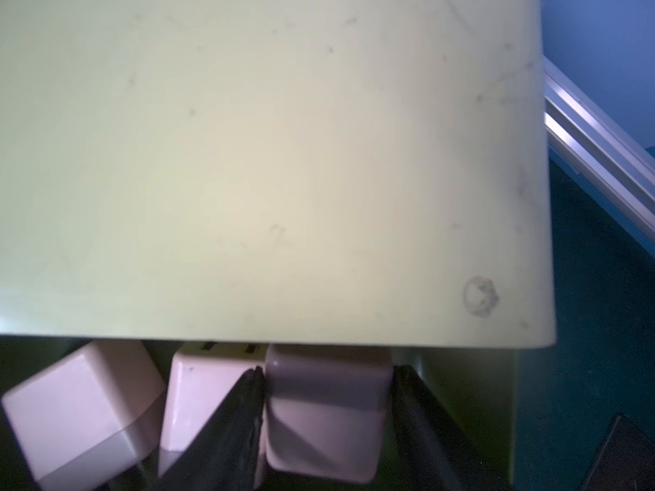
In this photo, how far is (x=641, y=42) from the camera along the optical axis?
0.221 meters

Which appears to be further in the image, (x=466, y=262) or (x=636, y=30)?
(x=636, y=30)

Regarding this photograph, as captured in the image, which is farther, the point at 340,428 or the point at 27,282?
the point at 340,428

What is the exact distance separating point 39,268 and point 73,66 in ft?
0.167

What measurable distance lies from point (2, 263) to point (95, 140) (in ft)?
0.119

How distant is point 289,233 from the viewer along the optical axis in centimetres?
7.5

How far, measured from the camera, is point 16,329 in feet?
0.213

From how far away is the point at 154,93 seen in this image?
0.076 m

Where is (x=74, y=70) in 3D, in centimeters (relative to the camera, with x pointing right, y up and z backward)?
(-6.9, 4.4, -7.1)

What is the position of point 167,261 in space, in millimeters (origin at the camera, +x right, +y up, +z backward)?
(-42, -4, -72)

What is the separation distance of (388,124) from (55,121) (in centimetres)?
9.1

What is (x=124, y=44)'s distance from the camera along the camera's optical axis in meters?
0.075

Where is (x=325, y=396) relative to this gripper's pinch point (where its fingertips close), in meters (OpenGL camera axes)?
(-0.003, 0.001, 0.002)

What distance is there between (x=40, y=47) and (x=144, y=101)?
0.028m

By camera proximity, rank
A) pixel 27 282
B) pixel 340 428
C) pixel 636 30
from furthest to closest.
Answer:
pixel 636 30 > pixel 340 428 > pixel 27 282

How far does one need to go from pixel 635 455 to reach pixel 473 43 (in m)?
0.432

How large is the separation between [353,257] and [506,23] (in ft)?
0.258

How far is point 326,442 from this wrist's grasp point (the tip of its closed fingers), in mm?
14

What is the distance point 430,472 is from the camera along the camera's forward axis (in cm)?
7.3

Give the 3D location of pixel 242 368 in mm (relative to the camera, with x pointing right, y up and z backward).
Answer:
(-33, -44, -106)

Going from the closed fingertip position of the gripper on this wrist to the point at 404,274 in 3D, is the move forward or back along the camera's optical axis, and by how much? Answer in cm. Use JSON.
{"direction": "back", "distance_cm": 2.0}

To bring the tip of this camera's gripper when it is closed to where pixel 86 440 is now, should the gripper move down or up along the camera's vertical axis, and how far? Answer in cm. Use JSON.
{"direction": "down", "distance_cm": 2.3}

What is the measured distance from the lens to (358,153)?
78 millimetres

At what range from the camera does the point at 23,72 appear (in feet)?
0.229

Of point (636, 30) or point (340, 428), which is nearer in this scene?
point (340, 428)

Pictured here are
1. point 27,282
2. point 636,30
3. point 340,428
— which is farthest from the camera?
point 636,30

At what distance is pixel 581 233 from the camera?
12.74 inches
